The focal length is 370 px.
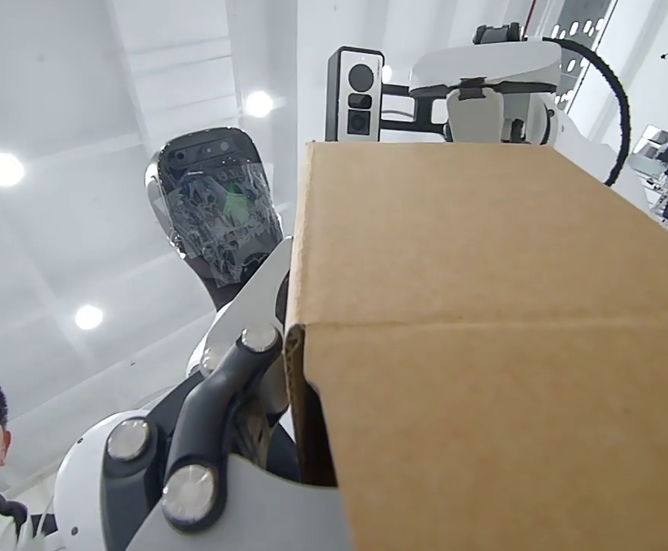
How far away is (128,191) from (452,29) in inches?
189.33

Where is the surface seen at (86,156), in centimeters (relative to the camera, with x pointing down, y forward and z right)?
(-114.4, 347.0, -242.8)

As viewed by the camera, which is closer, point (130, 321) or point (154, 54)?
point (154, 54)

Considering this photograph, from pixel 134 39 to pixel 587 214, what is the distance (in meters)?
3.912

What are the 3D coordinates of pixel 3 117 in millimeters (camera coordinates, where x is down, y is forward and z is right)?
(-1310, 2896, -2788)

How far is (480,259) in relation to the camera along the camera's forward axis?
0.252 ft

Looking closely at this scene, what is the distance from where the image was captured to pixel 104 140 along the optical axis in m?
3.474

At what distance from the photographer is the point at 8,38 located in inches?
103.02

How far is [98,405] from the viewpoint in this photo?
4928 millimetres

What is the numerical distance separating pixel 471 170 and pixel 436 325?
6.1cm

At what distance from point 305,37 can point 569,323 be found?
450.9 centimetres

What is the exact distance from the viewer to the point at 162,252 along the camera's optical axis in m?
4.569

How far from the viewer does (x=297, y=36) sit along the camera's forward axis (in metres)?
3.689

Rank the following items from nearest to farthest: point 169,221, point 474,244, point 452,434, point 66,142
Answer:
point 452,434
point 474,244
point 169,221
point 66,142

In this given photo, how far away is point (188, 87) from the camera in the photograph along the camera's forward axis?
3424mm

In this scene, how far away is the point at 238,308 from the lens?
0.335ft

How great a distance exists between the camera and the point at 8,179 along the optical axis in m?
3.177

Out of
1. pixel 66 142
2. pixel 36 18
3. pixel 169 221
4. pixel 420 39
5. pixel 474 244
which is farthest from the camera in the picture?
pixel 420 39

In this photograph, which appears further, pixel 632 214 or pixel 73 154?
pixel 73 154

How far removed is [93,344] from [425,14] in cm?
603.5

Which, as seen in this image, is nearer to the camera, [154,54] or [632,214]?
[632,214]

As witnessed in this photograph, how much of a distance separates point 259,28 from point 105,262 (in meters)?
3.123

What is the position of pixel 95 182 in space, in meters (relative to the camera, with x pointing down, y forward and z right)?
(-0.932, 3.666, -2.449)
